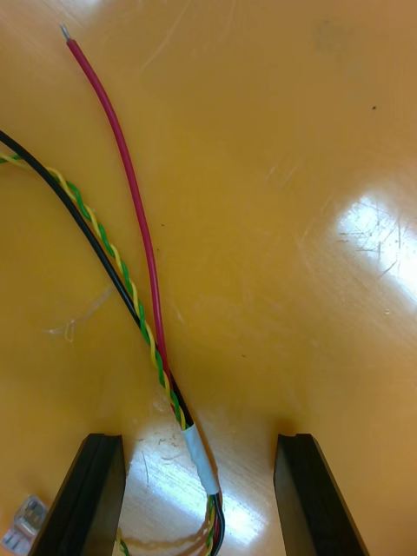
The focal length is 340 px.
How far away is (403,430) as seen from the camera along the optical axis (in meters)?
0.106

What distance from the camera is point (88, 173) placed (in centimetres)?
8.4

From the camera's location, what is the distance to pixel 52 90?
0.259ft

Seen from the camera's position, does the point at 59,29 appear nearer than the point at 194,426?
Yes

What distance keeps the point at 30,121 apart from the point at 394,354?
0.378 feet

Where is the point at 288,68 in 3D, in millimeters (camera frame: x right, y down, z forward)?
(21, -49, 80)

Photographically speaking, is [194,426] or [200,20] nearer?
[200,20]

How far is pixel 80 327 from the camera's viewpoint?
9.4 cm

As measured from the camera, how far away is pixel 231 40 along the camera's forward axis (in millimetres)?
78

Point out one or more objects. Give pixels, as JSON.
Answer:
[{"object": "small clear connector", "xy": [26, 519]}]

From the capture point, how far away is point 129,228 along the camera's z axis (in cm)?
8.7

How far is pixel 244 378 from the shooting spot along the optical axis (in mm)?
99

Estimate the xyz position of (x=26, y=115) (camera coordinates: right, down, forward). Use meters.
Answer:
(-0.041, -0.038, 0.080)

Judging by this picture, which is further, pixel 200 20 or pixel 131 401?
pixel 131 401

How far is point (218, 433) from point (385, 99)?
0.101 m

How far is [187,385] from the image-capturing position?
3.90 inches

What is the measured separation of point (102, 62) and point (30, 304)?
63mm
